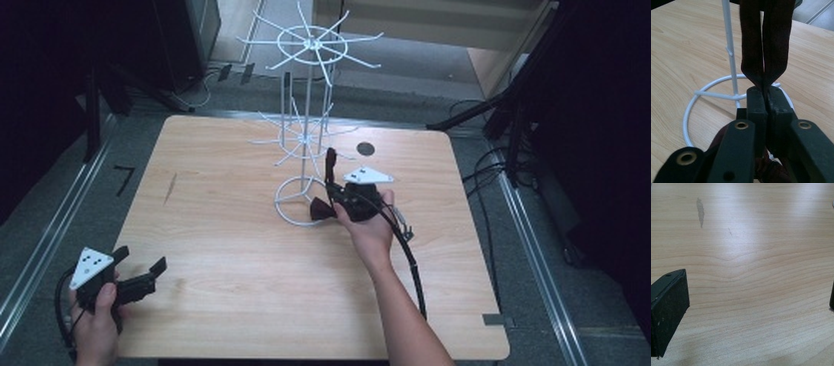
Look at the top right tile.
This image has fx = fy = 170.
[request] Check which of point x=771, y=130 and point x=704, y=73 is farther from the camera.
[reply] point x=704, y=73
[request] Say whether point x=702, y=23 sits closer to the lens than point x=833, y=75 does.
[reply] No
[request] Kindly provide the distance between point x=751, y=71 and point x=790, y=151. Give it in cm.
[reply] 4.5
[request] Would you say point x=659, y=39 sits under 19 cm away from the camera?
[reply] No
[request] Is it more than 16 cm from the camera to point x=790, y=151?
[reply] No
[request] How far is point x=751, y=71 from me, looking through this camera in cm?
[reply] 9.0
